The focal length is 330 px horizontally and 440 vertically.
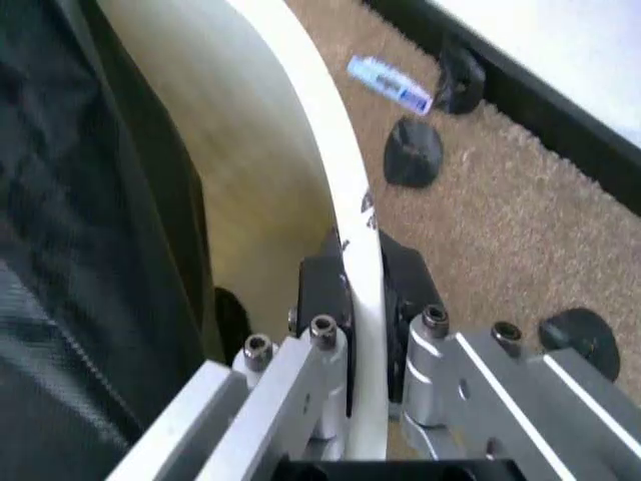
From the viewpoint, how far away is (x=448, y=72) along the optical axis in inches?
14.27

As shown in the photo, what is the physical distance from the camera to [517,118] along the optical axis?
13.58 inches

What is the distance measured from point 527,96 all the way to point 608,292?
16.0 centimetres

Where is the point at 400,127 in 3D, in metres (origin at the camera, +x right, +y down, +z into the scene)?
(0.097, -0.101, 0.383)

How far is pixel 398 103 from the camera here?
0.391m

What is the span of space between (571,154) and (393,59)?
8.11 inches

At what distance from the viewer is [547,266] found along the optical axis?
1.065ft

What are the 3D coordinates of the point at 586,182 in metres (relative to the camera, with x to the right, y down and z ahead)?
(0.270, -0.045, 0.324)

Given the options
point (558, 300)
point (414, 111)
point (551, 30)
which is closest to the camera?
point (551, 30)

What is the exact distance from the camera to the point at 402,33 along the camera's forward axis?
0.397m

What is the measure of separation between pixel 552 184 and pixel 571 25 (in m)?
0.126

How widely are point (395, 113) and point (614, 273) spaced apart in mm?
249

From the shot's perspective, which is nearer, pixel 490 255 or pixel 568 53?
pixel 568 53

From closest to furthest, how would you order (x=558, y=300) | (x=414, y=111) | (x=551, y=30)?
1. (x=551, y=30)
2. (x=558, y=300)
3. (x=414, y=111)

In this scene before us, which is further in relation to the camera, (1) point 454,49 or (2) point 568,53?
(1) point 454,49

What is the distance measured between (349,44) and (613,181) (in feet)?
0.990

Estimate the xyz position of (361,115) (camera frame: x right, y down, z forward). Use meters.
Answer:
(0.053, -0.116, 0.398)

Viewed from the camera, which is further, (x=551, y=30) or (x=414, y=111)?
(x=414, y=111)

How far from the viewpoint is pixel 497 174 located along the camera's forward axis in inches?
13.78

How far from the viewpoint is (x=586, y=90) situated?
0.273 meters

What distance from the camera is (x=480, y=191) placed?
352mm

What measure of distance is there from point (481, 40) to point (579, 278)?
0.654ft

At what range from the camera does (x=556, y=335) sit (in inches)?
12.30
